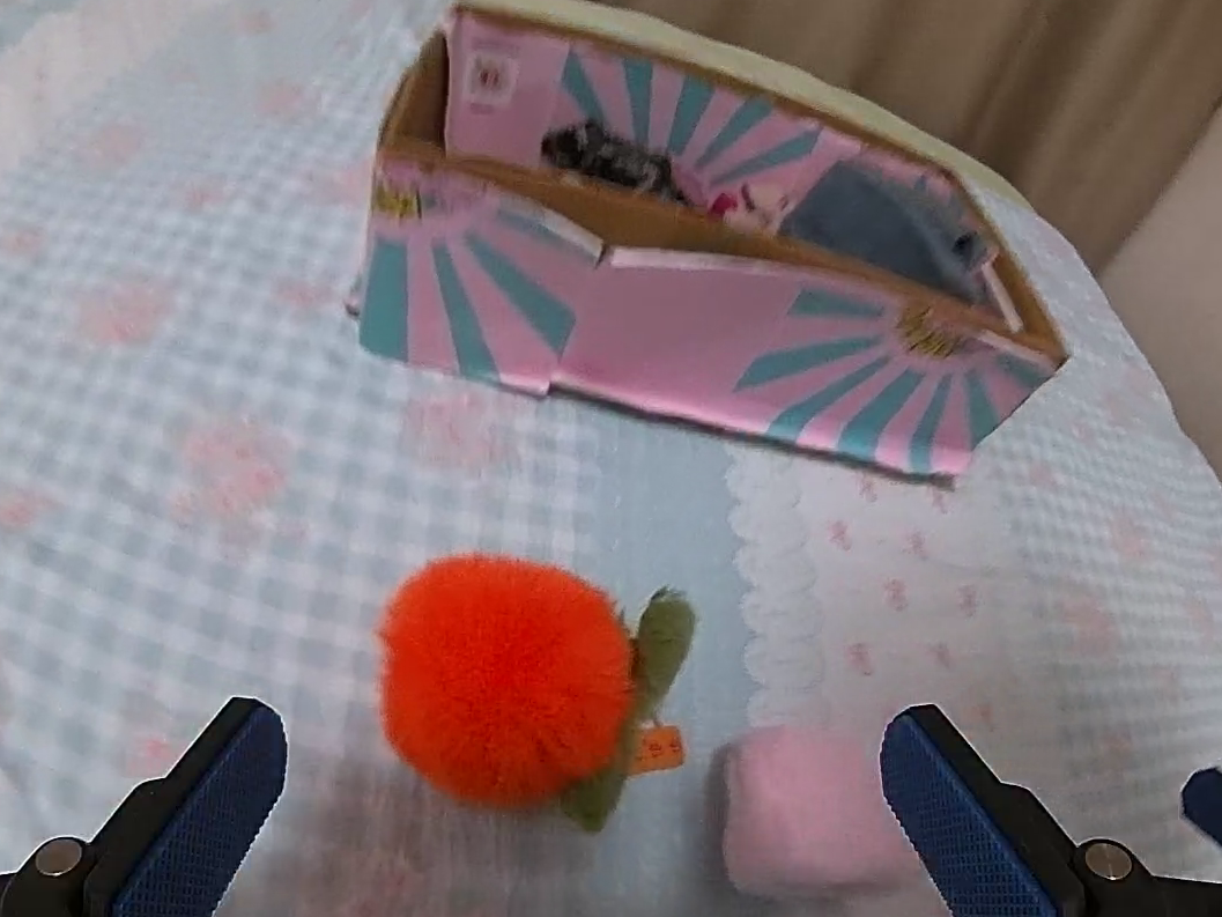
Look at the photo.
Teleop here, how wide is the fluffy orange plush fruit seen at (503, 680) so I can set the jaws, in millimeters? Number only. 73
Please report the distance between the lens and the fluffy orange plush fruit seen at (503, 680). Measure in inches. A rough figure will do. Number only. 7
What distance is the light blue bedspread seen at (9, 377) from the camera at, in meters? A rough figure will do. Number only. 0.23
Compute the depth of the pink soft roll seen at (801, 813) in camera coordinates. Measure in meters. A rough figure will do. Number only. 0.19
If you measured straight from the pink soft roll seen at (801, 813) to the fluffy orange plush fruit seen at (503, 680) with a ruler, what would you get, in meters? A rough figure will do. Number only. 0.10
